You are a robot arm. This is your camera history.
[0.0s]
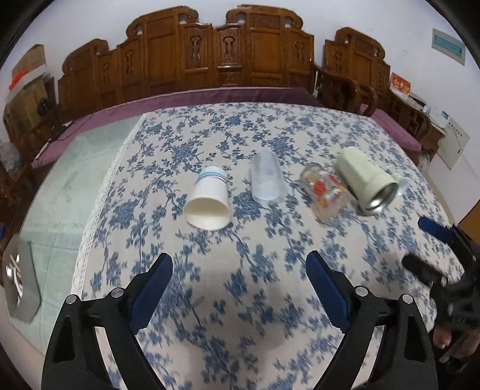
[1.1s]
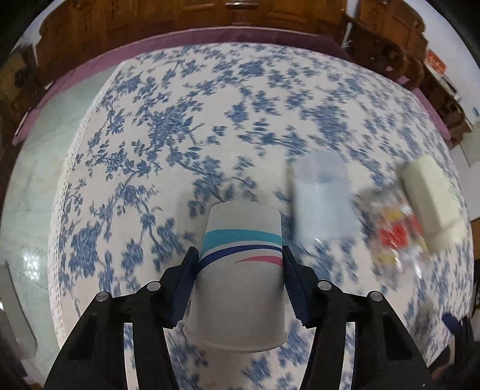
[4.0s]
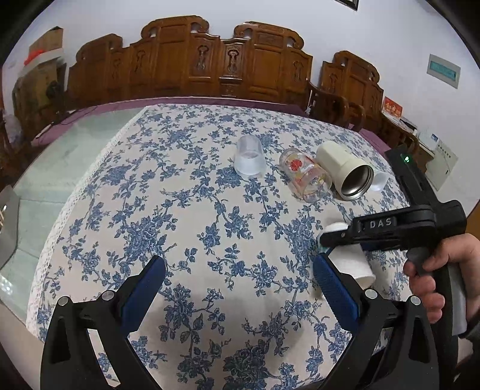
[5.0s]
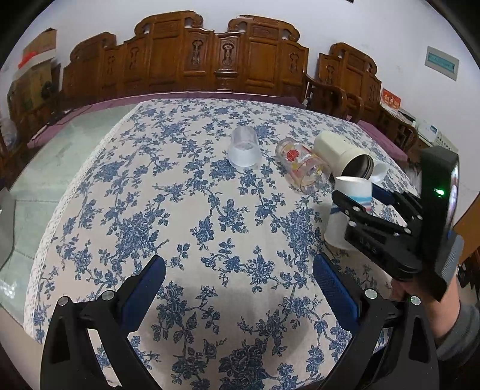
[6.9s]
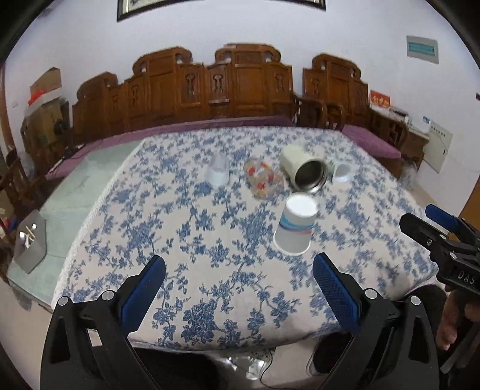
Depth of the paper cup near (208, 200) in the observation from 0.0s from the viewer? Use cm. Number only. 24
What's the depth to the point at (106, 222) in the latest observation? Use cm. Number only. 35
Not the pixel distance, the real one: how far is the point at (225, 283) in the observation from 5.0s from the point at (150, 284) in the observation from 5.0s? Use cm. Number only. 12
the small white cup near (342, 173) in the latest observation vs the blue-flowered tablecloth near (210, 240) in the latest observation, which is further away small white cup
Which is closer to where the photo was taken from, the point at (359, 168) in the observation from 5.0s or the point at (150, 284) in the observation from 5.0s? point at (150, 284) in the observation from 5.0s
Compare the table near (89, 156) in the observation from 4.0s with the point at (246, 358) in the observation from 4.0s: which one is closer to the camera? point at (246, 358) in the observation from 4.0s
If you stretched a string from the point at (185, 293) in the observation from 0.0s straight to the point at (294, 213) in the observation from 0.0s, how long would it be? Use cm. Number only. 22
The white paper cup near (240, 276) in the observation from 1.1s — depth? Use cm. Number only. 9
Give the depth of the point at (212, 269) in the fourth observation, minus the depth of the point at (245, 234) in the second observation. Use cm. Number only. 10
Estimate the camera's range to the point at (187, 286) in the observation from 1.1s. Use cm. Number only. 9
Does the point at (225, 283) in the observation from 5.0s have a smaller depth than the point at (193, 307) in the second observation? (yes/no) no
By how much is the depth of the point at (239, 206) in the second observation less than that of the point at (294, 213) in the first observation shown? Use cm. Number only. 20
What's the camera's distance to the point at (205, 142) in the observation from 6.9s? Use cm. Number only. 67
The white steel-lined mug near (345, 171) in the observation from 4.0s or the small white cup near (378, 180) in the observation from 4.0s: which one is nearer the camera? white steel-lined mug
